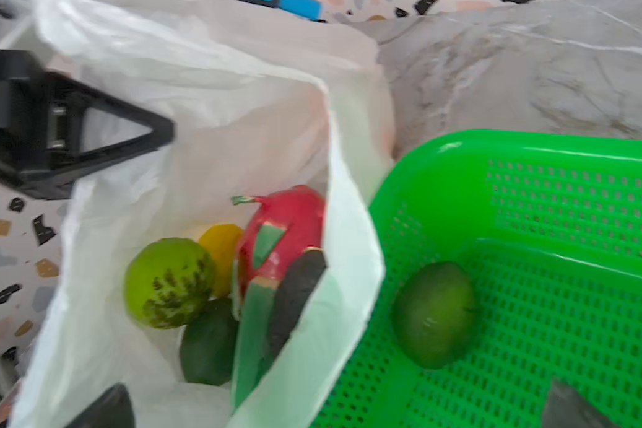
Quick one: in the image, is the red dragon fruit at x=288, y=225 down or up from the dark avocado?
Up

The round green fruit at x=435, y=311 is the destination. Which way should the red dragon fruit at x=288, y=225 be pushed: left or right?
Right

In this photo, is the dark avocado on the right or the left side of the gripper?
Left

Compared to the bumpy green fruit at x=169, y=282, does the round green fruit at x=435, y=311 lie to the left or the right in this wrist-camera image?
Right

